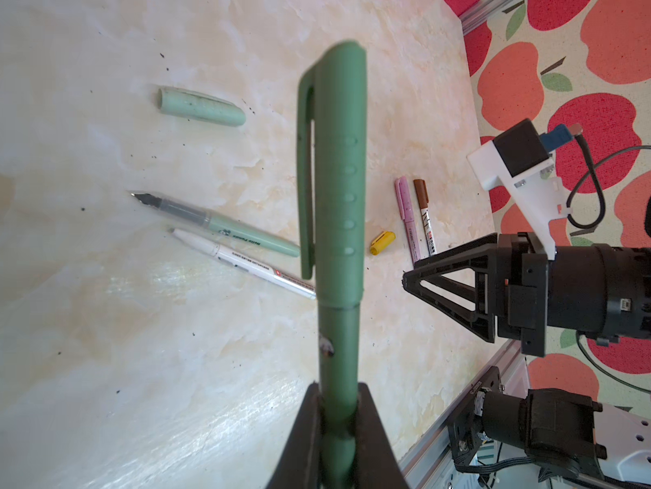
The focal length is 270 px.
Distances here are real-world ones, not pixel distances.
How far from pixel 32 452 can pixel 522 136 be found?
1.057 ft

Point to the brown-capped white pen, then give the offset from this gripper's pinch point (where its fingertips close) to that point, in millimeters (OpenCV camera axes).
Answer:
(424, 216), offset (144, -88, 304)

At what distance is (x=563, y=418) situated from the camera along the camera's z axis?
1.110ft

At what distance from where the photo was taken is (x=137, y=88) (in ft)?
0.595

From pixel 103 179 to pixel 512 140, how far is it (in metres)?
0.265

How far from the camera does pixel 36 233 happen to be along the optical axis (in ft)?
0.476

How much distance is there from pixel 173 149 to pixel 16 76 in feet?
0.245

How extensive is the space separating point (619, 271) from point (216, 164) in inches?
11.23

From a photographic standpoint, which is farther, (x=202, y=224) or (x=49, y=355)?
(x=202, y=224)

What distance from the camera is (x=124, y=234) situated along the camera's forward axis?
16.8 centimetres

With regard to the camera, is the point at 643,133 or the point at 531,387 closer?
the point at 643,133

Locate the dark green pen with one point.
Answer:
[334, 212]

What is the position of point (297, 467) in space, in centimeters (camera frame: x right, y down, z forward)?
(-0.6, 4.6, 6.2)

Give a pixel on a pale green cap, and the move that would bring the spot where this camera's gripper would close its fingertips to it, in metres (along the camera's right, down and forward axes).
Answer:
[201, 106], offset (-0.091, -0.140, 0.101)

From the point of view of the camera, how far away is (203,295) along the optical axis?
193 mm

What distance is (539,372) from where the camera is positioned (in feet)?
2.067

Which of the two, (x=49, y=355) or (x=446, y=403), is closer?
(x=49, y=355)

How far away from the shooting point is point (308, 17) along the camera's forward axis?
294mm

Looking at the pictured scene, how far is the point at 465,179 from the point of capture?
1.747 ft

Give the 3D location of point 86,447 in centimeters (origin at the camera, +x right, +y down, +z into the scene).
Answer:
(-12.3, 9.8, 14.8)
